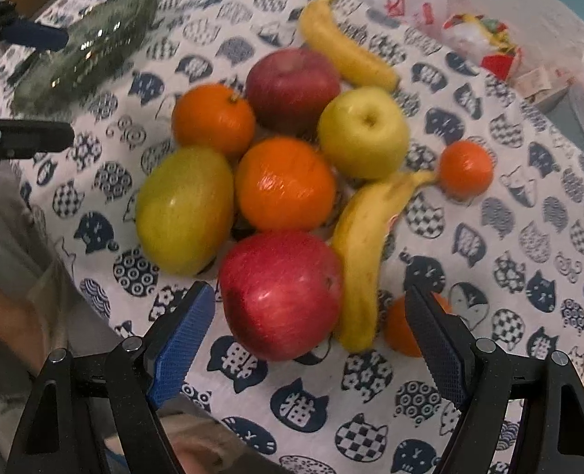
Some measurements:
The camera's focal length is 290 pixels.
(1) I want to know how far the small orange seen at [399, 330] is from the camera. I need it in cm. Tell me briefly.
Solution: Depth: 17 cm.
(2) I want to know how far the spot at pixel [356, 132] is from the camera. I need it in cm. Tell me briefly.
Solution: Depth: 15 cm.
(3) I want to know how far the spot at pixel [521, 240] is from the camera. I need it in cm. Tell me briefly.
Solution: Depth: 20 cm.
